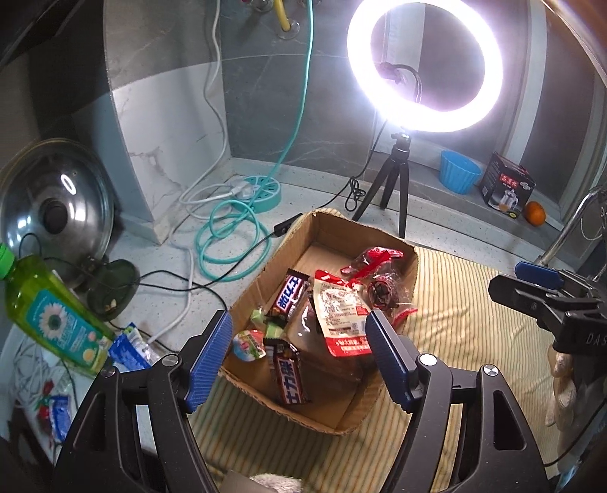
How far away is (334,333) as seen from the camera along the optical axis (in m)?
0.22

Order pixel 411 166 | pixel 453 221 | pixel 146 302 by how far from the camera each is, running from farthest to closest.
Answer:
pixel 411 166 > pixel 453 221 > pixel 146 302

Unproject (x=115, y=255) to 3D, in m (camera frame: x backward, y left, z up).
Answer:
(-0.397, 0.402, -0.006)

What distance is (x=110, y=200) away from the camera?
0.39 metres

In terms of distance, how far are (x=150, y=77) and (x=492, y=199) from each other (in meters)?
0.75

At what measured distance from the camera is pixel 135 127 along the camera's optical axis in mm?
278

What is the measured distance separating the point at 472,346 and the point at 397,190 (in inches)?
14.32

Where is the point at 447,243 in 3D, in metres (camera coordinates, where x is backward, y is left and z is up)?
(-0.447, -0.332, 0.020)

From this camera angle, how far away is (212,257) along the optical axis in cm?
40.2

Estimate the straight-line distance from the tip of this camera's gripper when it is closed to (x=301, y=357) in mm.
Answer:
124

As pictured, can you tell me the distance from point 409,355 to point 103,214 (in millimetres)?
570

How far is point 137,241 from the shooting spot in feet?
1.39

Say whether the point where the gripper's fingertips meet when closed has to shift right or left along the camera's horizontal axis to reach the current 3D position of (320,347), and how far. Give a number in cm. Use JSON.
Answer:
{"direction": "right", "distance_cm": 2.2}

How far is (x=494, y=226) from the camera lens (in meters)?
0.42

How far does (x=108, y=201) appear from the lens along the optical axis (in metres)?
0.38

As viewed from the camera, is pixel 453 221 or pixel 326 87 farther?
pixel 453 221

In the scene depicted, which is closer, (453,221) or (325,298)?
(325,298)

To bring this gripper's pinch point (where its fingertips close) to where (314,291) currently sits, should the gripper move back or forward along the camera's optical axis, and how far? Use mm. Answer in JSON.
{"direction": "forward", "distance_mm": 112}

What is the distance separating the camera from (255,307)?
280 mm

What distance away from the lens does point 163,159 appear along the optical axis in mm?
371

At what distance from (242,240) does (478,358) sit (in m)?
0.45

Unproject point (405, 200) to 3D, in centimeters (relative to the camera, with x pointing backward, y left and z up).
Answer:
(-40.0, -20.0, 9.7)

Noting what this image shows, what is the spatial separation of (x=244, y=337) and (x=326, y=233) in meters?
0.20

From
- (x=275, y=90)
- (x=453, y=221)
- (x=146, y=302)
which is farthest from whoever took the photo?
(x=453, y=221)

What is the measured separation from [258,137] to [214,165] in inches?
5.07

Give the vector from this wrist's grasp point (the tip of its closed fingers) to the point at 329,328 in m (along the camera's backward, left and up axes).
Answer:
(-0.089, -0.030, -0.040)

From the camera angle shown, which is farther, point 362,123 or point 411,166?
point 411,166
